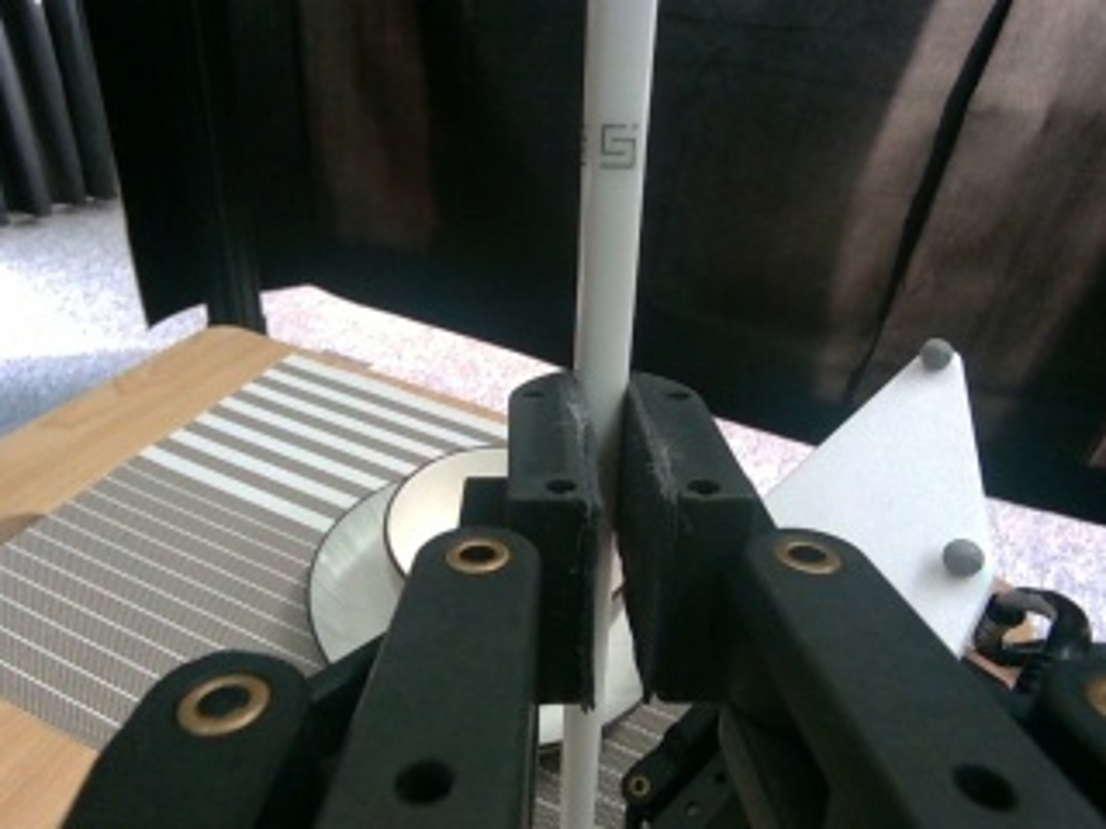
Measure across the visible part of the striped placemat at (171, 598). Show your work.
Real size ~ 30.2 cm
Edge pixels: (14, 703), (457, 408)
Size in the image = sqrt((457 - 14)**2 + (703 - 408)**2) = 532 px
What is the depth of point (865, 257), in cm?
114.7
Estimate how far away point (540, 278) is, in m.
1.38
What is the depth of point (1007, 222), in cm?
105.2
